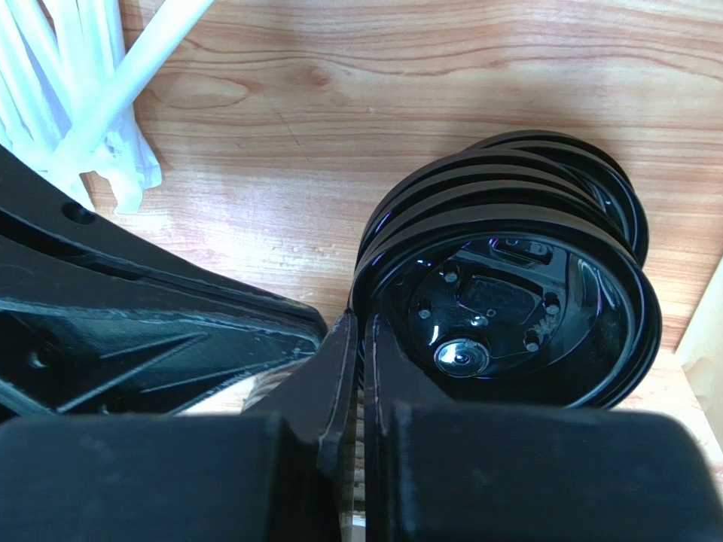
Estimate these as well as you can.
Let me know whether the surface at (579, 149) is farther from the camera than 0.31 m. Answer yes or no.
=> no
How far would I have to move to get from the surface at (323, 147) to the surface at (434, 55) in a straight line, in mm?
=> 60 mm
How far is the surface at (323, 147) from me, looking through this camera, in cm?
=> 21 cm
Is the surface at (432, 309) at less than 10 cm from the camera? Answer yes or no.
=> no
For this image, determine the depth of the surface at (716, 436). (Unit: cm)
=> 21 cm
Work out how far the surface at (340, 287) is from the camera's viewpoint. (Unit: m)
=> 0.26 m
